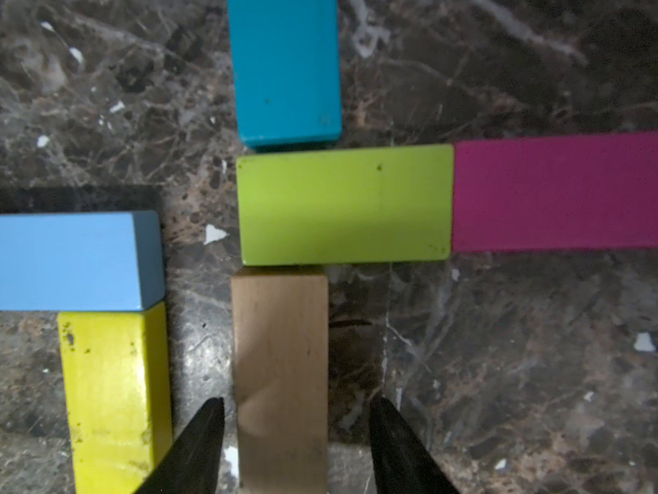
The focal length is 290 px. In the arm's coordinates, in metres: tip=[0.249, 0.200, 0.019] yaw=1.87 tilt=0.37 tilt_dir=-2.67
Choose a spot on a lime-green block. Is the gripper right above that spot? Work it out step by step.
Lime-green block: at (356, 205)
Going straight down, the gripper lands at: (296, 410)
Error right in the image ~ 0.017 m
Error up in the image ~ 0.063 m
Image right, in the arm's axes = (cos(yaw), sin(yaw)) = (cos(1.87), sin(1.87)) = (-0.295, 0.956)
Image up, in the arm's axes = (-sin(yaw), cos(yaw)) = (-0.956, -0.295)
Move = error right * image right + error up * image up = 0.017 * (-0.295, 0.956) + 0.063 * (-0.956, -0.295) = (-0.065, -0.002) m
Target = tip + move = (0.249, 0.200) + (-0.065, -0.002) = (0.184, 0.198) m
Length of the move = sqrt((-0.065)**2 + (-0.002)**2) = 0.065 m
Lined up (within 0.02 m)? 0.065 >= 0.02, so no
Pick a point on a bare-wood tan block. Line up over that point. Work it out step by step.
Bare-wood tan block: at (277, 299)
Going straight down, the gripper lands at: (296, 410)
Error right in the image ~ -0.005 m
Error up in the image ~ 0.037 m
Image right, in the arm's axes = (cos(yaw), sin(yaw)) = (cos(1.87), sin(1.87)) = (-0.295, 0.956)
Image up, in the arm's axes = (-sin(yaw), cos(yaw)) = (-0.956, -0.295)
Move = error right * image right + error up * image up = -0.005 * (-0.295, 0.956) + 0.037 * (-0.956, -0.295) = (-0.034, -0.016) m
Target = tip + move = (0.249, 0.200) + (-0.034, -0.016) = (0.215, 0.184) m
Length of the move = sqrt((-0.034)**2 + (-0.016)**2) = 0.038 m
Lined up already (within 0.02 m)? 0.038 >= 0.02, so no
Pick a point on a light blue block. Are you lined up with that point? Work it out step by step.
Light blue block: at (29, 262)
Going straight down, the gripper lands at: (296, 410)
Error right in the image ~ -0.083 m
Error up in the image ~ 0.047 m
Image right, in the arm's axes = (cos(yaw), sin(yaw)) = (cos(1.87), sin(1.87)) = (-0.295, 0.956)
Image up, in the arm's axes = (-sin(yaw), cos(yaw)) = (-0.956, -0.295)
Move = error right * image right + error up * image up = -0.083 * (-0.295, 0.956) + 0.047 * (-0.956, -0.295) = (-0.020, -0.093) m
Target = tip + move = (0.249, 0.200) + (-0.020, -0.093) = (0.229, 0.107) m
Length of the move = sqrt((-0.020)**2 + (-0.093)**2) = 0.095 m
Lined up (within 0.02 m)? 0.095 >= 0.02, so no
